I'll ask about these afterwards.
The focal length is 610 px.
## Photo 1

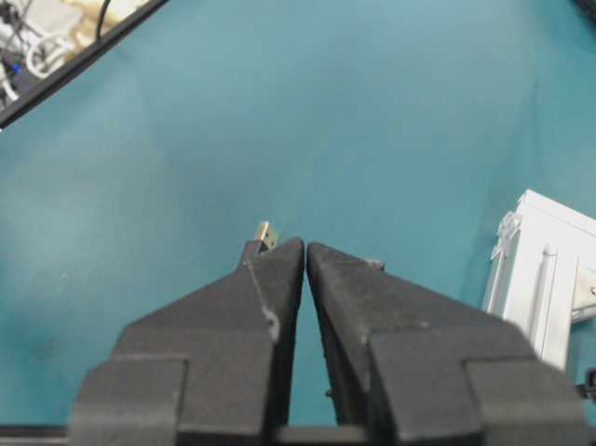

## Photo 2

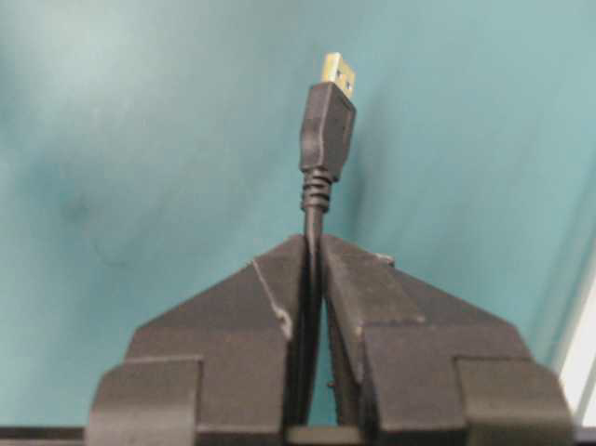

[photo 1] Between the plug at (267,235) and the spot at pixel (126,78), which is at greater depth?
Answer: The spot at pixel (126,78), I'd say.
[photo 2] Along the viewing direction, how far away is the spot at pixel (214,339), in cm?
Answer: Approximately 7.7 centimeters.
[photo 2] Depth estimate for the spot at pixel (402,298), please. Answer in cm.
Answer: Somewhere near 9.5 centimeters.
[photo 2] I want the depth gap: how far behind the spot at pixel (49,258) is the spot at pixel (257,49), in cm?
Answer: Approximately 3.1 centimeters.
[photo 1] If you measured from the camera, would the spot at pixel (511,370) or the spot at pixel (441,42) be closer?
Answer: The spot at pixel (511,370) is closer.
